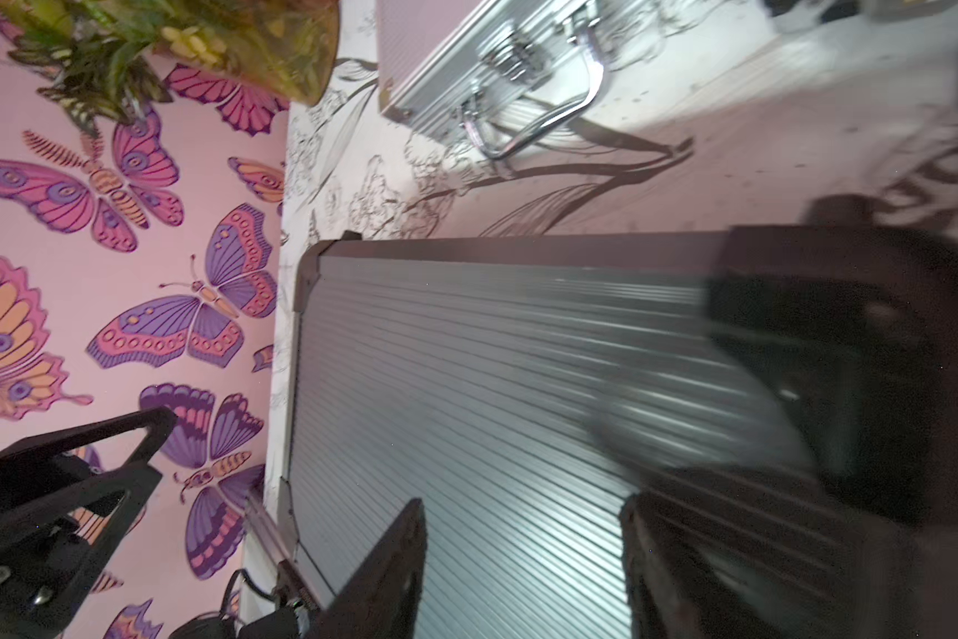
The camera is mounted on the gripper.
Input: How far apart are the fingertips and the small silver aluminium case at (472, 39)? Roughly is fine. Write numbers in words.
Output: twenty-three centimetres
